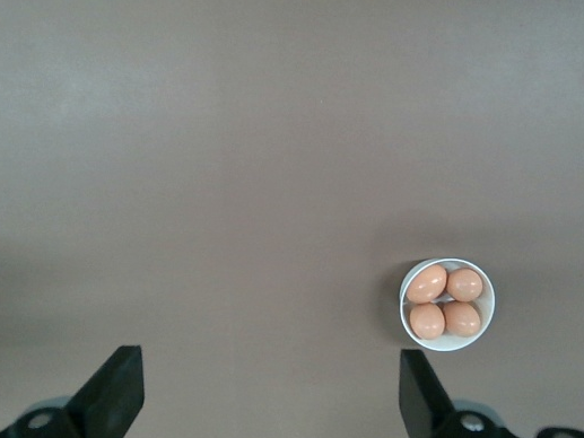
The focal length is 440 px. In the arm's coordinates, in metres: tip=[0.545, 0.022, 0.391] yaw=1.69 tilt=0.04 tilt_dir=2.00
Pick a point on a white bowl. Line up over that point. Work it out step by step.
White bowl: pixel (445, 343)
Where the gripper would land: (280, 214)
Gap right in the image ≈ 0.202 m
Gap up in the image ≈ -0.161 m
Image right, in the arm's axes = (cos(yaw), sin(yaw)) = (cos(1.69), sin(1.69)) = (-0.119, 0.993)
Image up, in the arm's axes = (-sin(yaw), cos(yaw)) = (-0.993, -0.119)
Move = gap right × image right + gap up × image up = 0.202 × (-0.119, 0.993) + (-0.161) × (-0.993, -0.119) = (0.136, 0.220) m
New position = tip + move = (0.545, 0.022) + (0.136, 0.220) = (0.681, 0.242) m
Length of the move = √(0.136² + 0.220²) = 0.259 m
Lined up before moving (within 0.02 m)? 0.259 ≥ 0.02, so no
